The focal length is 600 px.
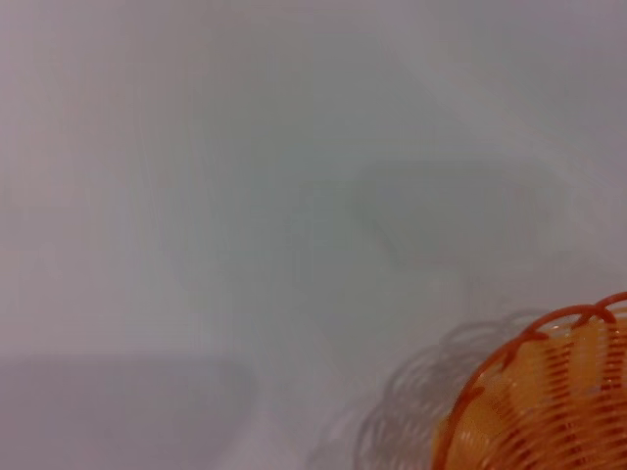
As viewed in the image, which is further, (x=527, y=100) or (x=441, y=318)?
(x=527, y=100)

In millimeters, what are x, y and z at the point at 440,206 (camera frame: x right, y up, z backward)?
(64, 15, -286)

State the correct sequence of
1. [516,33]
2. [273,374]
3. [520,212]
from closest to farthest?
[273,374]
[520,212]
[516,33]

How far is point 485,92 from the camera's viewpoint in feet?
1.08

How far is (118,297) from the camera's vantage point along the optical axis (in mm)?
231

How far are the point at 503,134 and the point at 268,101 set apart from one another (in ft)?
0.41

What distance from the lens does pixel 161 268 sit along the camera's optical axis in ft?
0.79

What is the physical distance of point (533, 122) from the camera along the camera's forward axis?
32.7cm

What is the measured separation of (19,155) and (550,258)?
242mm

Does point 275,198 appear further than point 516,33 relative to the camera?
No

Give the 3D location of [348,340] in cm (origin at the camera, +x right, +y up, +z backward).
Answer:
(1.7, -4.2, -24.3)

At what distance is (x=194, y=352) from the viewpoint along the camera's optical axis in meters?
0.23

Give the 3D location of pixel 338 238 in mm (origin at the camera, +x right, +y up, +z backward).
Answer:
(14, 0, -265)

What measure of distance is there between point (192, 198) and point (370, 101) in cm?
11.0

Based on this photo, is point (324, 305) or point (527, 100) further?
point (527, 100)

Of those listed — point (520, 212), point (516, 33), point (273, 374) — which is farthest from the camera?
point (516, 33)

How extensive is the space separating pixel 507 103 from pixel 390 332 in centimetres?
15.8

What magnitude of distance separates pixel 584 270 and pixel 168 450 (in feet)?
0.67

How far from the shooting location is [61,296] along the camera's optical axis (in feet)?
0.74

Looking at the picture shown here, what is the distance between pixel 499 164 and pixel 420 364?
121 mm

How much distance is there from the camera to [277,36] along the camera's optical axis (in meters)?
0.31

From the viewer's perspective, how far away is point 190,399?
0.719 ft

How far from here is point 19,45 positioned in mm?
274
